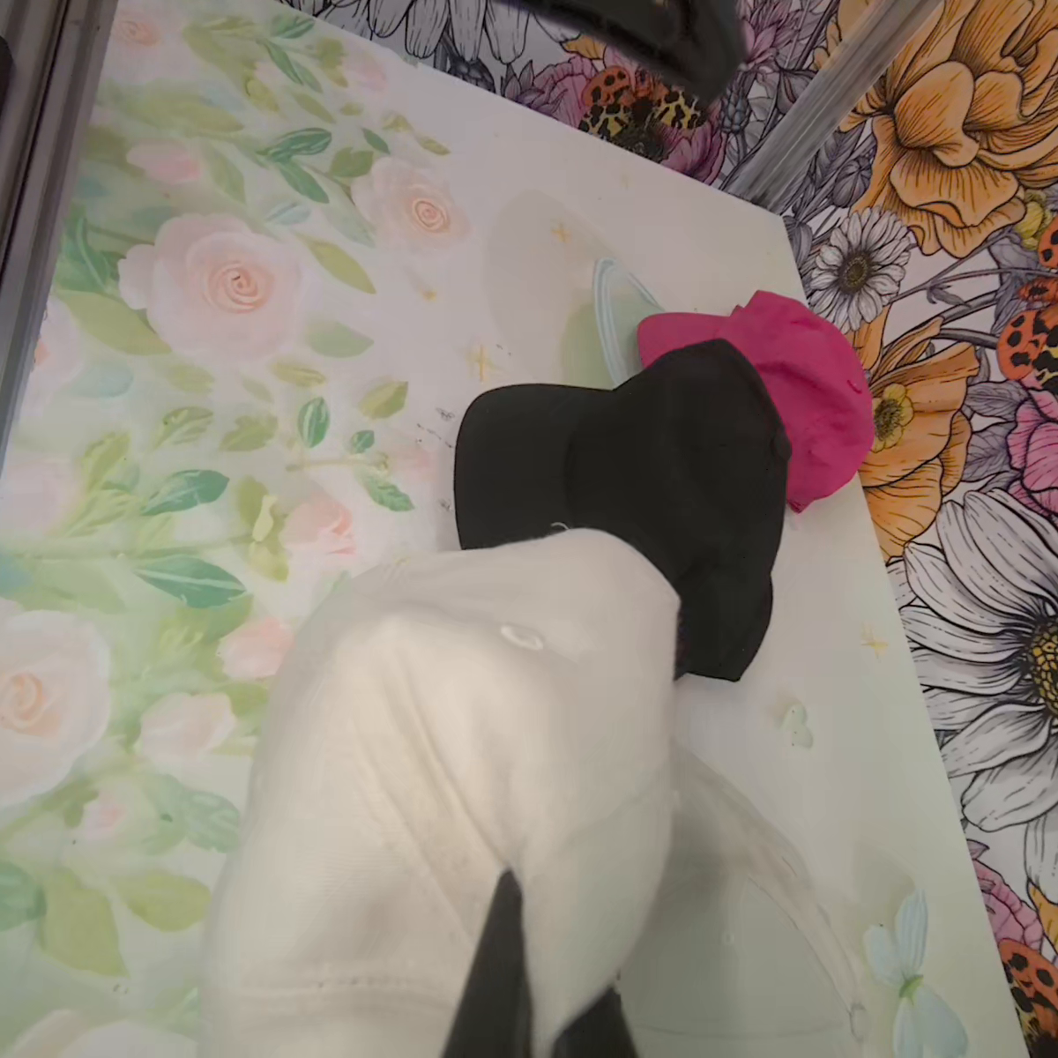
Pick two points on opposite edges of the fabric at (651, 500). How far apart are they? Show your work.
True span ~ 20.8 cm
Opposite edges: (455, 474), (783, 518)
Apparent span = sqrt((783 - 455)**2 + (518 - 474)**2) = 331 px
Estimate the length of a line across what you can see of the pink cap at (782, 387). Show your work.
True span ~ 19.1 cm
Opposite edges: (706, 314), (861, 463)
Apparent span = sqrt((861 - 706)**2 + (463 - 314)**2) = 215 px
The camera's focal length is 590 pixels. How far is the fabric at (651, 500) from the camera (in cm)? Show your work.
Distance from the camera = focal length * true span / apparent span = 590 * 20.8 / 331 = 37.1 cm
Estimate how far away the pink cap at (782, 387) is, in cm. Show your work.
Distance from the camera = focal length * true span / apparent span = 590 * 19.1 / 215 = 52.4 cm
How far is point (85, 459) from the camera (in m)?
0.33
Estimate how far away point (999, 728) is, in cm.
51.5
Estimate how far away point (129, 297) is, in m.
0.37
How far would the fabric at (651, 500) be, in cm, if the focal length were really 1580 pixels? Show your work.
Distance from the camera = focal length * true span / apparent span = 1580 * 20.8 / 331 = 99.3 cm
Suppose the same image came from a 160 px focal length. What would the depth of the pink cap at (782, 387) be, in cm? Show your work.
Distance from the camera = focal length * true span / apparent span = 160 * 19.1 / 215 = 14.2 cm
